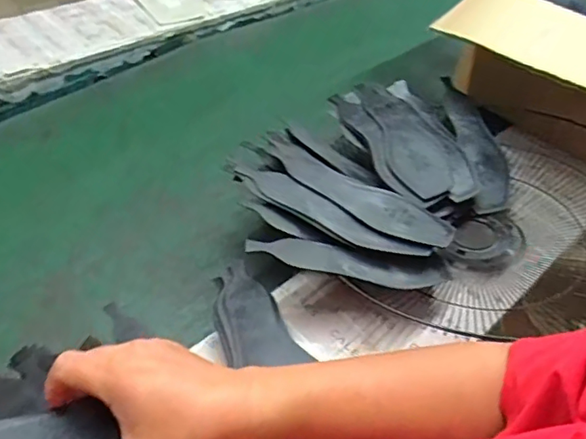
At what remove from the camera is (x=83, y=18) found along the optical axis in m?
1.01

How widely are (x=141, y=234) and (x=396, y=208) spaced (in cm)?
33.2

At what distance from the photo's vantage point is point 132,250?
0.68 m

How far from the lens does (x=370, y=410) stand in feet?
1.14

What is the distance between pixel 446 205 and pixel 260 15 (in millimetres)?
704

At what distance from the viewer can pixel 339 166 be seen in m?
0.71

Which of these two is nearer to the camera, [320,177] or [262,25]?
[320,177]

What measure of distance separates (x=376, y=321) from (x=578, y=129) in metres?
0.42

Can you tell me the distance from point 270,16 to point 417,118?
57.9cm

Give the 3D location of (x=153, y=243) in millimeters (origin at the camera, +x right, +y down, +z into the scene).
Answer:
(-182, 31, 688)

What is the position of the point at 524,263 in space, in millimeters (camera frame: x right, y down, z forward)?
(287, 54, 651)

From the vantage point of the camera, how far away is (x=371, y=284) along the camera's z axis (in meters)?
0.55

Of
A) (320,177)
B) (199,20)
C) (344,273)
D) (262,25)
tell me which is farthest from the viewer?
(262,25)

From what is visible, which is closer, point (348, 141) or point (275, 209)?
point (275, 209)

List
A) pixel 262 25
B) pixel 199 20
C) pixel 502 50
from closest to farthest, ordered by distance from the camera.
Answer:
pixel 502 50 → pixel 199 20 → pixel 262 25

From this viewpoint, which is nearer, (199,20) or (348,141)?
(348,141)

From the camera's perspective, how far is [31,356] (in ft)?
1.65

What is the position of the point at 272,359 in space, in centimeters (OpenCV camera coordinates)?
(-1.9, 13.2, 49.6)

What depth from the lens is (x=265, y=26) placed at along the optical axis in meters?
1.18

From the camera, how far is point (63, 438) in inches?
13.33

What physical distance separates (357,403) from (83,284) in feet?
1.36

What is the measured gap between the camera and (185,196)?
756mm

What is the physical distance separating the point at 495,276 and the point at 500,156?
0.21 m
